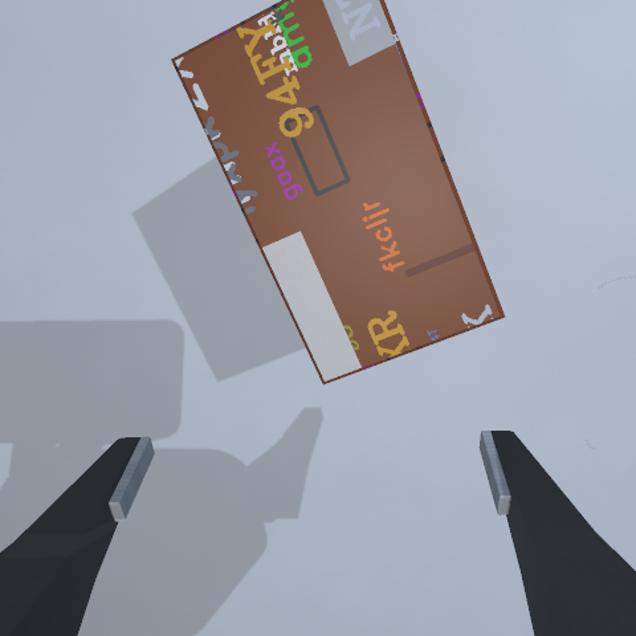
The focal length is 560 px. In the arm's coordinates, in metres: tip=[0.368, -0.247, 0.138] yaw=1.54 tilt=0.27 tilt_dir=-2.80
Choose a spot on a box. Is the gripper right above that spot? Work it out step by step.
Box: pixel (341, 180)
Going straight down, the gripper lands at: (360, 318)
Error right in the image: about 0.006 m (as if seen from straight overhead; perspective puts the point's pixel left of the landing spot)
Error up in the image: about 0.050 m
Image right, in the arm's axes = (cos(yaw), sin(yaw)) = (cos(1.54), sin(1.54)) = (0.031, 1.000)
Image up, in the arm's axes = (-sin(yaw), cos(yaw)) = (-1.000, 0.031)
Move = error right * image right + error up * image up = 0.006 * (0.031, 1.000) + 0.050 * (-1.000, 0.031) = (-0.050, 0.008) m
Target = tip + move = (0.368, -0.247) + (-0.050, 0.008) = (0.318, -0.239) m
Length of the move = sqrt((-0.050)^2 + 0.008^2) = 0.051 m
Lined up (within 0.02 m)? 0.051 >= 0.02, so no
